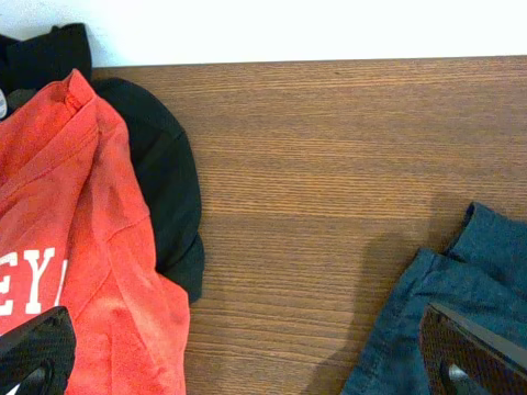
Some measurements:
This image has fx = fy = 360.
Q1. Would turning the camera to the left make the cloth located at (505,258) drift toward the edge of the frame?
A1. yes

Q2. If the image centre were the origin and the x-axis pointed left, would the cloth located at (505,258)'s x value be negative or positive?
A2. negative

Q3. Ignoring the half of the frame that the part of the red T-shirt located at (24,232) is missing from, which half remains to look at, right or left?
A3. left

